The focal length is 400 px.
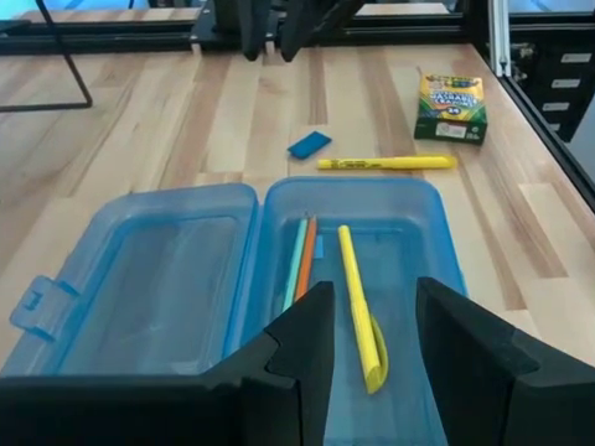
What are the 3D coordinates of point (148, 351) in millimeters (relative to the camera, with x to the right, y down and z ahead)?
(-99, 86, 279)

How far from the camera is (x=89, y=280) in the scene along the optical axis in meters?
0.320

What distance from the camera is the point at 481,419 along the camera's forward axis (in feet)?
0.216

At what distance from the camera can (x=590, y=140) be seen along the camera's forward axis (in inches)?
72.80

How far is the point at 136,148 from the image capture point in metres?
0.448

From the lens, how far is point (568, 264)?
0.299m

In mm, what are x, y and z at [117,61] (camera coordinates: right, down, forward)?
(-258, -233, 607)

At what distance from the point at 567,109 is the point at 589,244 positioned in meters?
0.470

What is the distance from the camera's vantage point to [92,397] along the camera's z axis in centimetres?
3.7

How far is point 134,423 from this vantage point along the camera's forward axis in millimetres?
38

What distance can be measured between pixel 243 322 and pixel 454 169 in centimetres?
26.4

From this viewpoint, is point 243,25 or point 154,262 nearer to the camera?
point 243,25

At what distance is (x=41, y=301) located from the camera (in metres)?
0.290

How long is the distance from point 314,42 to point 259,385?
0.640 metres

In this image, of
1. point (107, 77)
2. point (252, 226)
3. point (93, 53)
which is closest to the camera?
point (252, 226)

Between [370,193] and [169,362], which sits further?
[370,193]

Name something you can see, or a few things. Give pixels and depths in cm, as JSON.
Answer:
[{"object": "yellow marker", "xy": [358, 309], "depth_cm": 27.5}, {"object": "small blue eraser", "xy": [308, 146], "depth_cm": 42.6}]

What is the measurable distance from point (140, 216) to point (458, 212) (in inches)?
10.93
